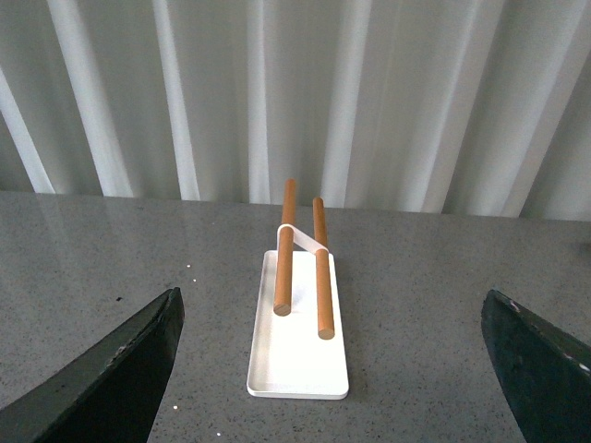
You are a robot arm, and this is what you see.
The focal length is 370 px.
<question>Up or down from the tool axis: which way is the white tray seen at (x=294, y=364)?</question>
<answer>Move down.</answer>
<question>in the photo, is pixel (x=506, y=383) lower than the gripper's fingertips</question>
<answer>Yes.</answer>
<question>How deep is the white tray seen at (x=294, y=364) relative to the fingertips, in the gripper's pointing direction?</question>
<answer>Looks like 8.0in.</answer>
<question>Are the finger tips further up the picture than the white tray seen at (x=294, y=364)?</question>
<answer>Yes.</answer>
